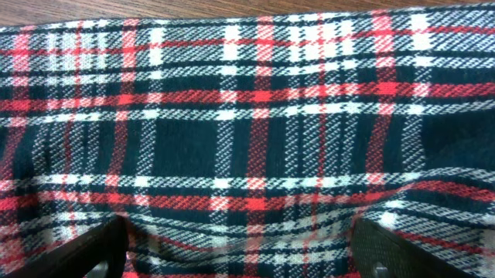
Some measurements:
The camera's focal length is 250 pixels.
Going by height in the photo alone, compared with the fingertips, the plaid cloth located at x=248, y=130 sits higher.
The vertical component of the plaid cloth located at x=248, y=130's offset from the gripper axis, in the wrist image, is 0.04 m up.
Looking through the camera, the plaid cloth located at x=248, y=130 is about 0.08 m away.
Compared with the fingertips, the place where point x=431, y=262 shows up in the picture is lower.
